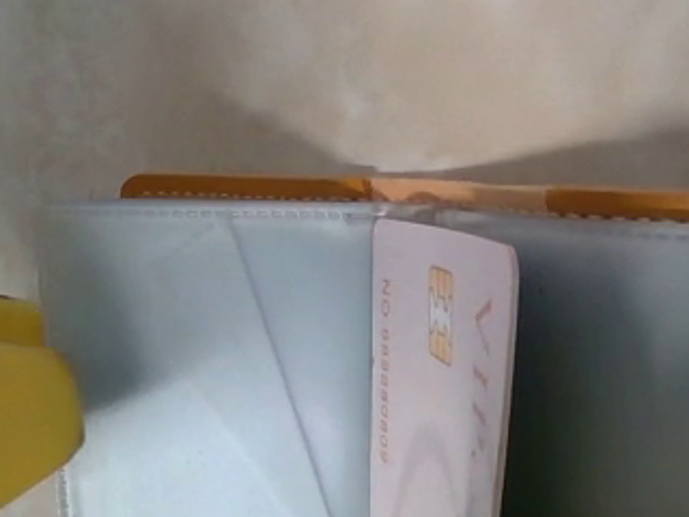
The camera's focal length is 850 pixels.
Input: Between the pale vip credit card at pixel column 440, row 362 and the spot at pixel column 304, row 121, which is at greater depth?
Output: Of the two, the pale vip credit card at pixel column 440, row 362 and the spot at pixel column 304, row 121, the farther is the spot at pixel column 304, row 121.
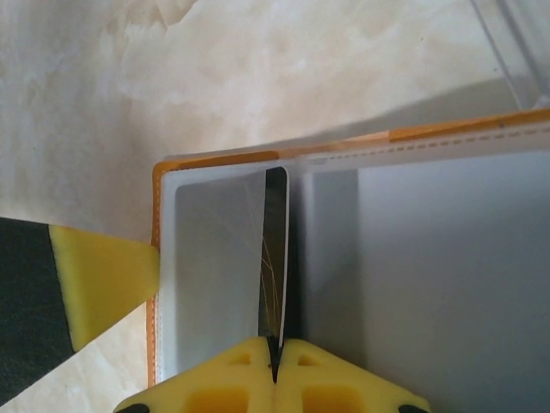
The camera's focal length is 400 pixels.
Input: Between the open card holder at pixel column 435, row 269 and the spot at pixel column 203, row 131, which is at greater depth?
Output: Of the two, the open card holder at pixel column 435, row 269 and the spot at pixel column 203, row 131, the farther is the spot at pixel column 203, row 131.
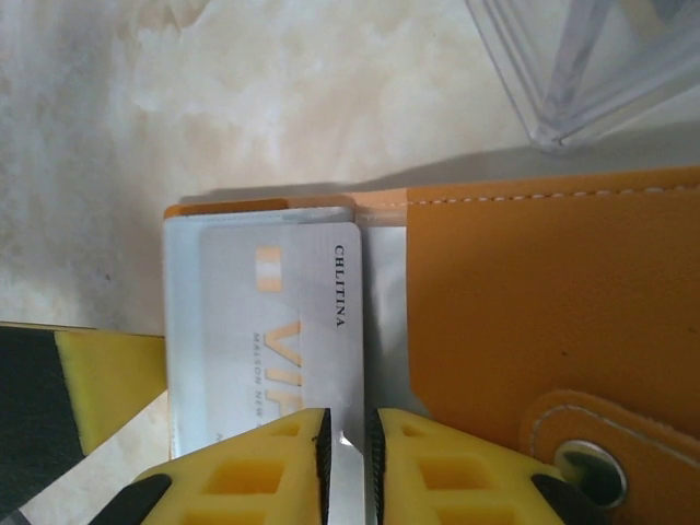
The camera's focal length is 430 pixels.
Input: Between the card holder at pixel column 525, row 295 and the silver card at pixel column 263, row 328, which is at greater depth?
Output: Of the two, the card holder at pixel column 525, row 295 and the silver card at pixel column 263, row 328, the farther is the silver card.
